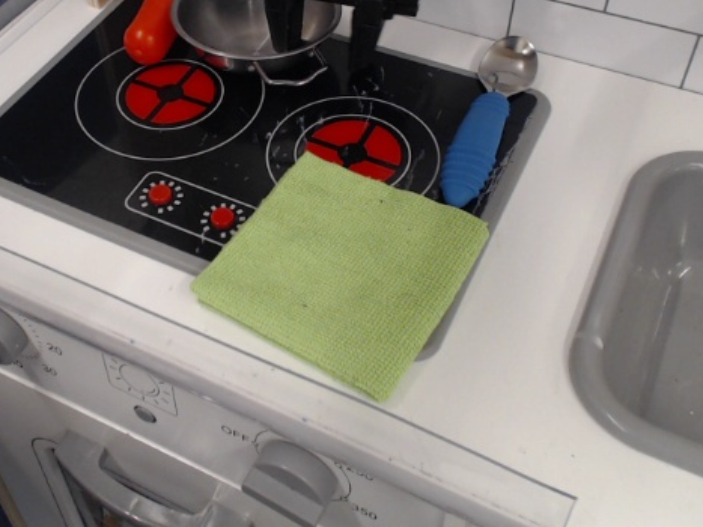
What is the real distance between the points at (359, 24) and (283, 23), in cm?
4.4
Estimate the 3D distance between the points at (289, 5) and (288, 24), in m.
0.01
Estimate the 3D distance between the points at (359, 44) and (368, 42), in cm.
0.5
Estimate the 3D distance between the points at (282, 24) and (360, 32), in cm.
4.5
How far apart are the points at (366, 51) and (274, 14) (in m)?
0.06
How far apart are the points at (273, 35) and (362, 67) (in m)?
0.05
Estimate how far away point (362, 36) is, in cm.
50.7
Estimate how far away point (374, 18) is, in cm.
49.7
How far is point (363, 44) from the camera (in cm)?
51.0
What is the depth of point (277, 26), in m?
0.52
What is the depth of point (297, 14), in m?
0.53
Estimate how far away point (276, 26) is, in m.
0.52
